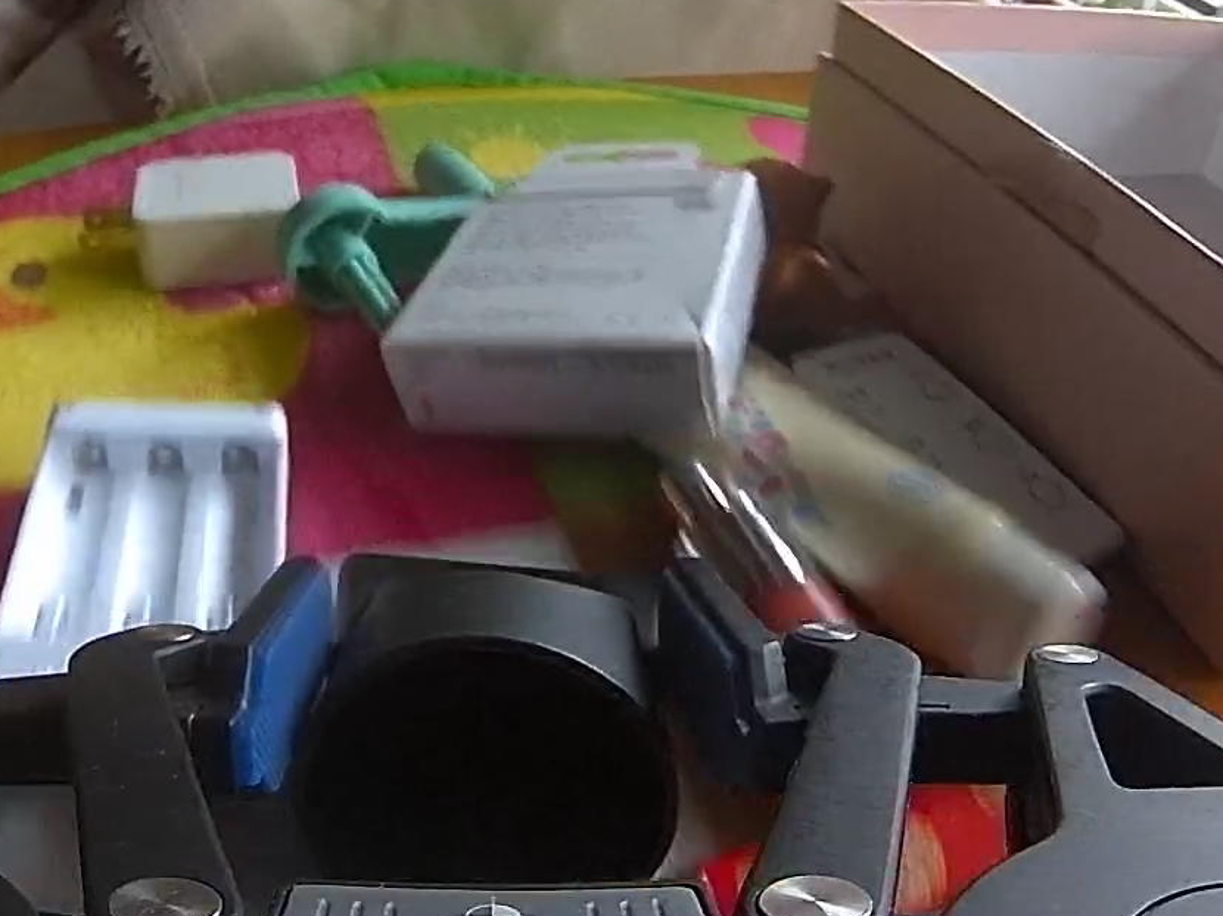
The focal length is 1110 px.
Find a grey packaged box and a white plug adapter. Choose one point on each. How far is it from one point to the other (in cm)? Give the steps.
Grey packaged box: at (590, 287), depth ≈ 21.9 cm
White plug adapter: at (214, 214), depth ≈ 26.8 cm
Offset across the image ≈ 9.0 cm
Depth offset = 26.8 - 21.9 = 4.9 cm
Total distance = √(offset across the image² + depth offset²) = √(9.0² + 4.9²) = 10.2 cm
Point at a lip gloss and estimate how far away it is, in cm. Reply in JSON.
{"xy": [744, 526], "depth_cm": 18.0}
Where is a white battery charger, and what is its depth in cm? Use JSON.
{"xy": [155, 526], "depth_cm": 19.2}
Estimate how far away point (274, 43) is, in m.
0.38
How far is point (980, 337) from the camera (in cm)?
24.6
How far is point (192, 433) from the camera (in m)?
0.20
